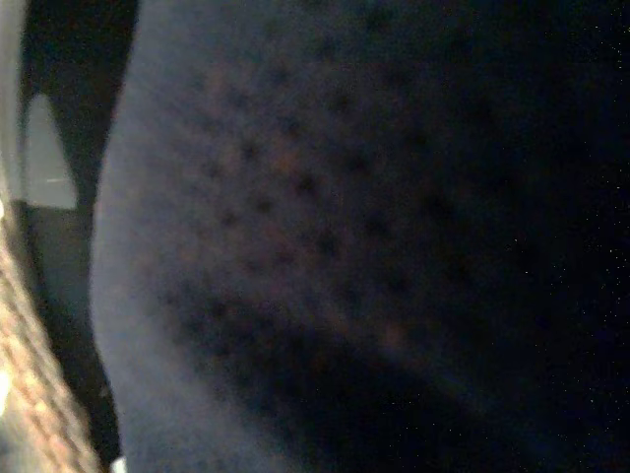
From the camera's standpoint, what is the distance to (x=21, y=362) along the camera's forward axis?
0.133m

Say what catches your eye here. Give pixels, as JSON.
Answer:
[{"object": "dark perforated drum", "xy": [325, 227]}]

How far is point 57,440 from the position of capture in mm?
139
